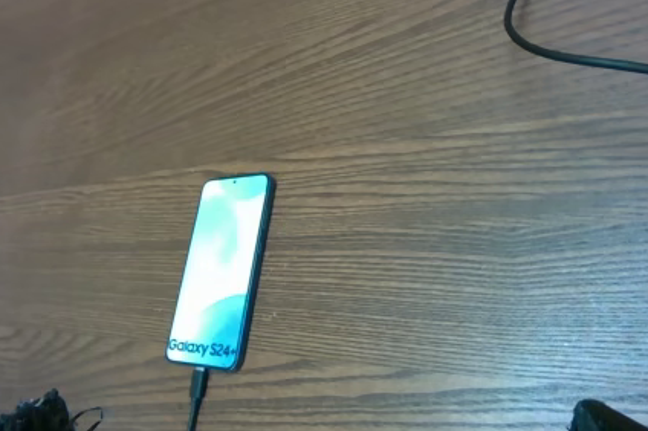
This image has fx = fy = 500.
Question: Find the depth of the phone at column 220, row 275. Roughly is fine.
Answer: 0.40 m.

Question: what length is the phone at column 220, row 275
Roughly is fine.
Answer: 0.16 m.

